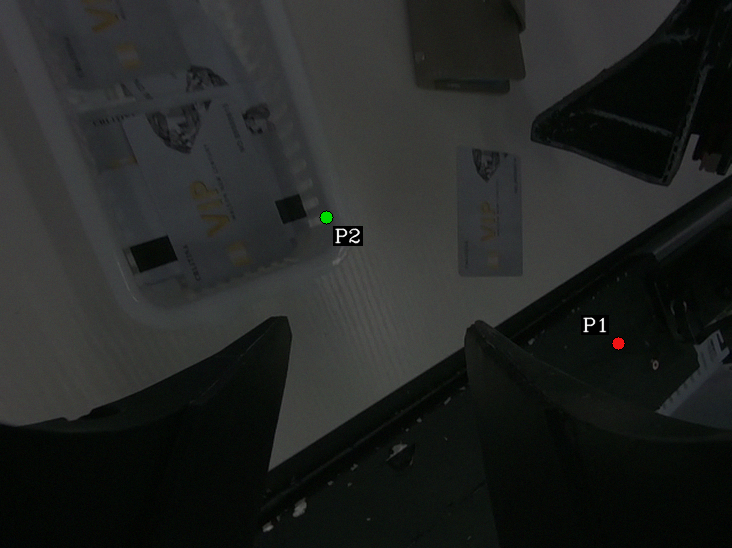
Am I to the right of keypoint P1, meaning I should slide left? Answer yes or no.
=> no
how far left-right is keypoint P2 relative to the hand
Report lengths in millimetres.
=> Roughly 24 millimeters left for keypoint P2.
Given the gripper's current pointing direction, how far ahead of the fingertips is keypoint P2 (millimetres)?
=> Roughly 80 millimeters.
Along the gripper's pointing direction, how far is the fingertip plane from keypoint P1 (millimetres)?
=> 102 millimeters ahead.
